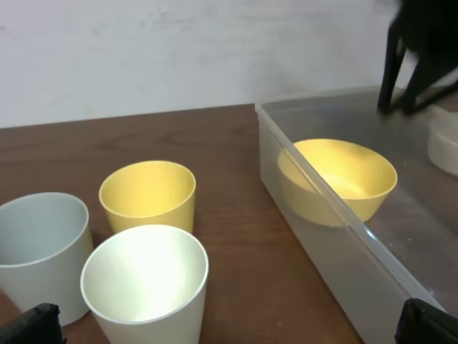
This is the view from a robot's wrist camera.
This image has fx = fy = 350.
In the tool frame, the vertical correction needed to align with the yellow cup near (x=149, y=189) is 2.5 inches down.
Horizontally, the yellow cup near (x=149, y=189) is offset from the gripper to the left.
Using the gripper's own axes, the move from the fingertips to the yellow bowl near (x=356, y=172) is 5.8 inches right, 3.0 inches down and 11.3 inches forward.
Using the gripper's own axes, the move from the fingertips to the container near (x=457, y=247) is 9.0 inches right, 4.8 inches down and 8.3 inches forward.
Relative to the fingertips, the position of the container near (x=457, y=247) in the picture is higher.
